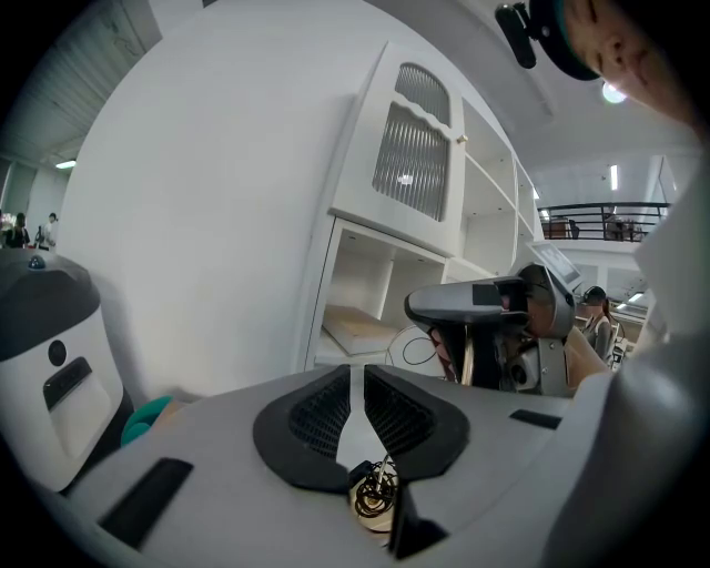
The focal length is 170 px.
[request] Estimate the distance from the camera to the surface at column 351, row 294. Roughly is fine.
[reply] Approximately 54 centimeters
[request] what is distance between the surface at column 391, row 260 and the surface at column 351, row 294
Roughly is fine.
[reply] Approximately 18 centimeters
[request] What distance separates the surface at column 340, row 286 from the surface at column 374, row 270? Roughly is fine.
[reply] Approximately 13 centimeters
[request] I'd like the distance from the camera to the surface at column 496, row 240. Roughly is fine.
[reply] Approximately 57 centimeters
[request] Range to the surface at column 374, row 270? Roughly is fine.
[reply] Approximately 56 centimeters
[request] Depth of the surface at column 250, row 323 from the viewer? Roughly is fine.
[reply] Approximately 41 centimeters
